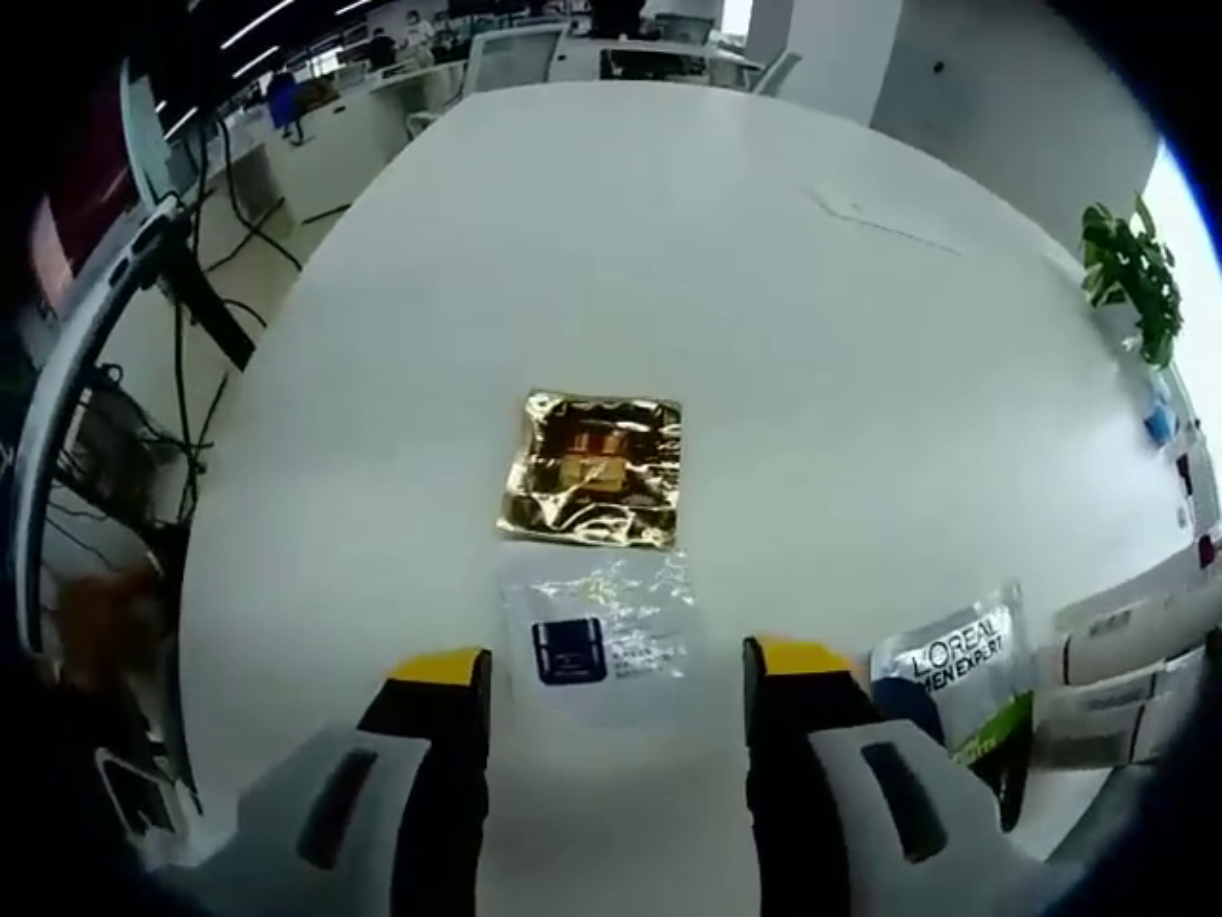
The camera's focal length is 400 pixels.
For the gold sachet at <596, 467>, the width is 6.3 cm.
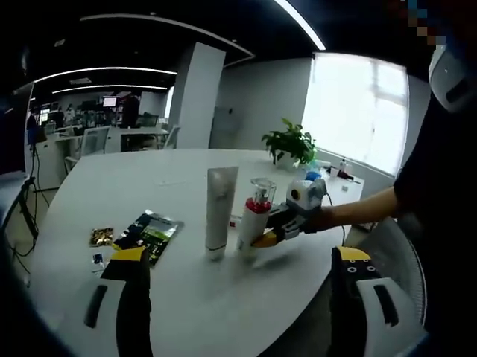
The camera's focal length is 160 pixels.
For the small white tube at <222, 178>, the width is 4.1 cm.
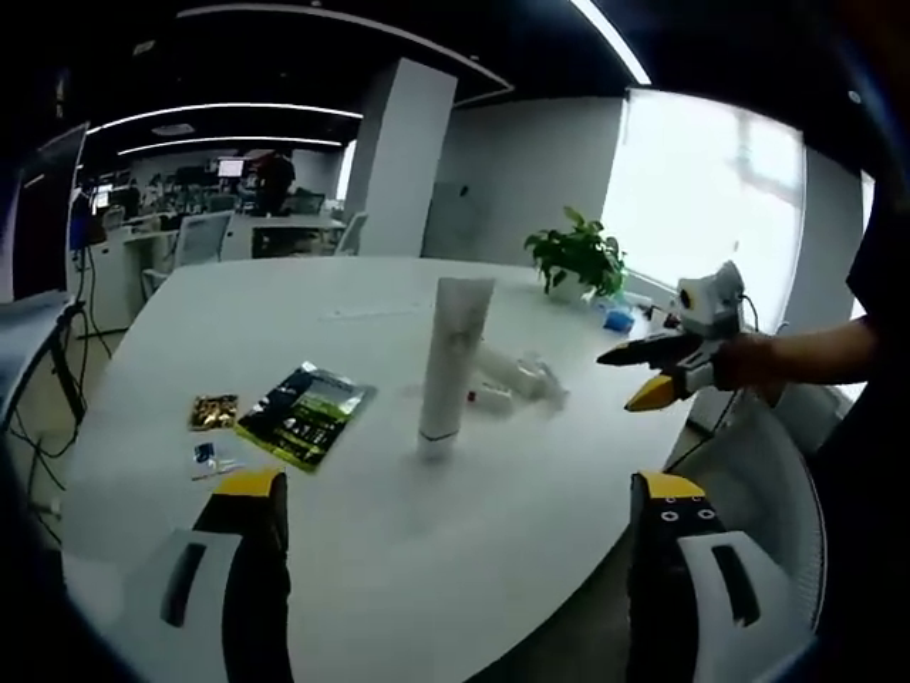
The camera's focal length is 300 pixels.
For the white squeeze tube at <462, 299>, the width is 3.9 cm.
